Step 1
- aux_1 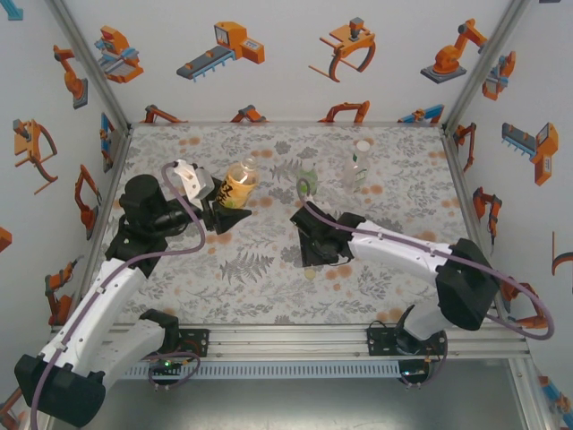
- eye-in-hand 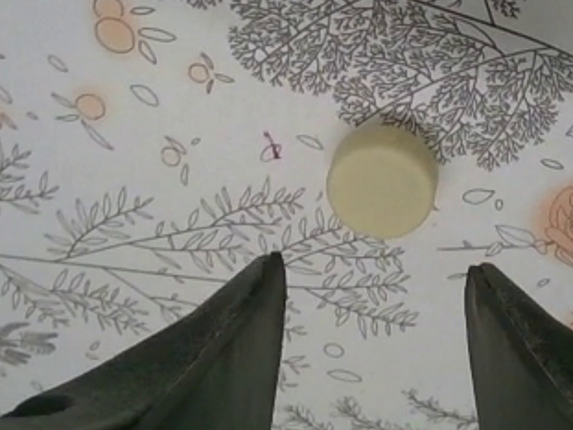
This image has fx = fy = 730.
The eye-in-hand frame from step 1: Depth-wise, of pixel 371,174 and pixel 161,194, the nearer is pixel 371,174.
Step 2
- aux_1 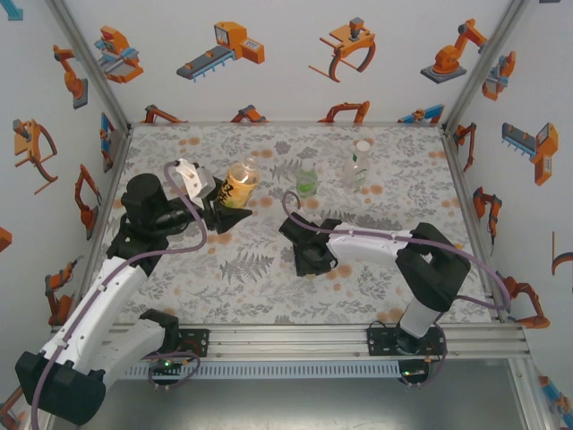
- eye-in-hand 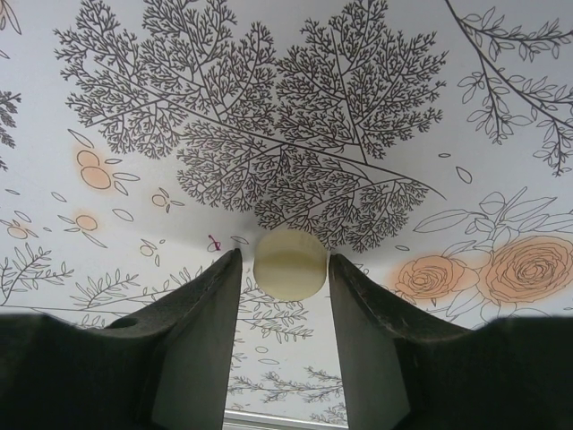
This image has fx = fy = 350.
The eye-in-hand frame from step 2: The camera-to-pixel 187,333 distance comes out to 70 mm.
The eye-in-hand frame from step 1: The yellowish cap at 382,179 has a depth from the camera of 191 mm.
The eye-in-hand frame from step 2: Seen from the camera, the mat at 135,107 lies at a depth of 117 mm.
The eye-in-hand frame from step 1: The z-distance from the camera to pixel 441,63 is 182 mm.
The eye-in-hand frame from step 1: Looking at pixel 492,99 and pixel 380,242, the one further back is pixel 380,242.
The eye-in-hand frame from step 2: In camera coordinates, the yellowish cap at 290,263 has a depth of 138 mm.
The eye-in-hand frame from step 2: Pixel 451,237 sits 139 mm from the camera.
